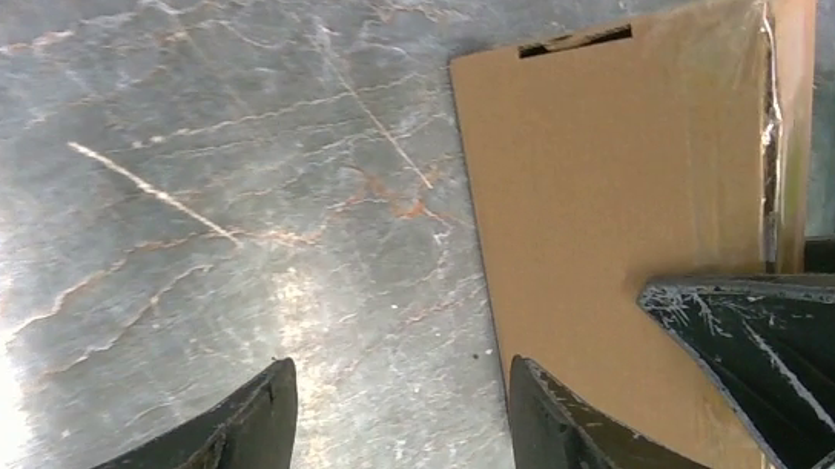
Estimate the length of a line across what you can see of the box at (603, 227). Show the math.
True size ~ 13.3 cm
Edge pixels: (477, 222), (801, 235)
Size in pixels = sqrt((801 - 477)**2 + (235 - 222)**2) = 324 px
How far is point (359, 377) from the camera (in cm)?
28.0
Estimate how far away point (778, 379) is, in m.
0.18
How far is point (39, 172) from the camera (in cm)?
20.3
